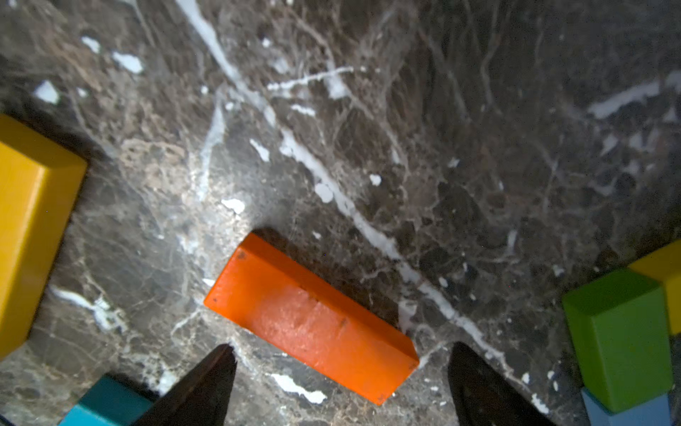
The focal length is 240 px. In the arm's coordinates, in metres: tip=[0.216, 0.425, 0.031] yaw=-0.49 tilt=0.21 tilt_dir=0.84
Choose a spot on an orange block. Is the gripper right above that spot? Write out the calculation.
Orange block: pixel (313, 320)
Spot straight below the gripper: (338, 345)
Gap right in the image: about -0.010 m
Gap up in the image: about 0.010 m
Image right, in the arm's axes = (cos(yaw), sin(yaw)) = (cos(-0.49), sin(-0.49)) = (0.882, -0.471)
Image up, in the arm's axes = (-sin(yaw), cos(yaw)) = (0.471, 0.882)
Move = gap right * image right + gap up * image up = -0.010 * (0.882, -0.471) + 0.010 * (0.471, 0.882) = (-0.004, 0.014) m
Target = tip + move = (0.216, 0.425) + (-0.004, 0.014) = (0.212, 0.439) m
Distance to move = sqrt((-0.004)^2 + 0.014^2) = 0.015 m
Lined up (within 0.02 m)? 0.015 < 0.02, so yes
